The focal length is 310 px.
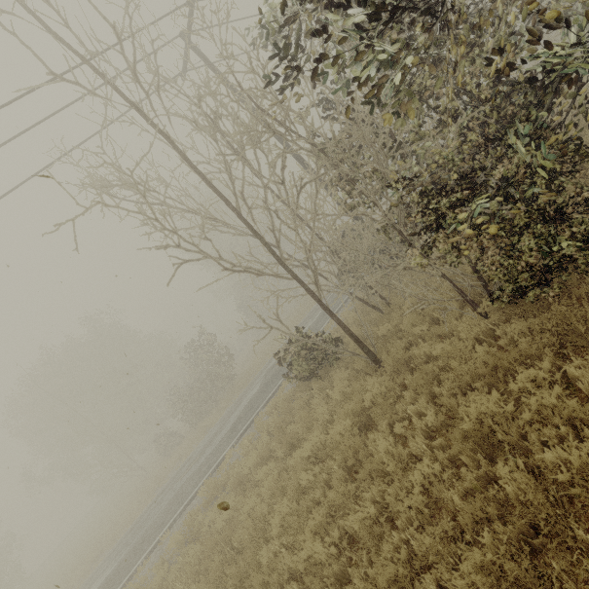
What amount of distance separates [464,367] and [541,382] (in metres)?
1.43

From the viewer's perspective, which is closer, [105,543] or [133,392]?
[105,543]

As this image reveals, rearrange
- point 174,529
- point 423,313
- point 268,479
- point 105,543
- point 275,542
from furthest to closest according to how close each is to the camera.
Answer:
1. point 105,543
2. point 174,529
3. point 423,313
4. point 268,479
5. point 275,542

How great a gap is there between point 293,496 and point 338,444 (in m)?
1.38

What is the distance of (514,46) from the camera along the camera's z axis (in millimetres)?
4863

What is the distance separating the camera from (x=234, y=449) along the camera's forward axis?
42.8 feet

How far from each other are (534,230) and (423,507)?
4.31 meters

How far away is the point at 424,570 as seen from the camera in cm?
390

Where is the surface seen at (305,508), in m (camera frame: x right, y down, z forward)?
(0.19, 4.01, 5.90)

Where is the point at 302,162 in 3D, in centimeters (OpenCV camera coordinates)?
(28, -504, 1179)

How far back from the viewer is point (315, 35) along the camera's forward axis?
3.31m

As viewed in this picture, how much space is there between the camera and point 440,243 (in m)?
4.54

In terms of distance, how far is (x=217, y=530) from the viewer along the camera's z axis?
28.4 ft

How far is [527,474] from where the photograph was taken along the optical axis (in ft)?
11.6

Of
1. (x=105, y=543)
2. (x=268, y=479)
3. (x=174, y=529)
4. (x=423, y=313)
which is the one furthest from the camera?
(x=105, y=543)

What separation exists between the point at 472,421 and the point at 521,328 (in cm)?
200

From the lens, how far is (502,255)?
14.9ft

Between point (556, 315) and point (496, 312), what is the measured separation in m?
1.51

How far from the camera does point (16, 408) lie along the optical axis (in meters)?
31.5

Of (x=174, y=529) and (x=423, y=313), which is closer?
(x=423, y=313)

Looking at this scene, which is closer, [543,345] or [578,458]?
[578,458]
